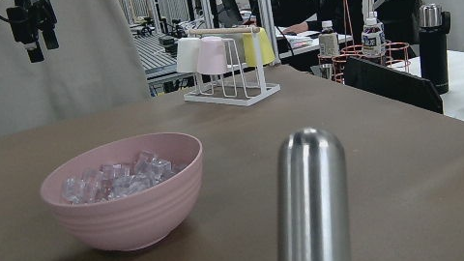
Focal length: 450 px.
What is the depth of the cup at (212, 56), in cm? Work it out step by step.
Physical span: about 9.0 cm
Opposite edges: (212, 37), (212, 73)
Span in the image = 73 - 37 = 36 px
Depth = focal length * physical span / span in the image = 450 * 9.0 / 36 = 112.5 cm
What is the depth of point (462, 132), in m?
0.729
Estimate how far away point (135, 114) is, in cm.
113.2
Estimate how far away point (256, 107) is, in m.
1.030
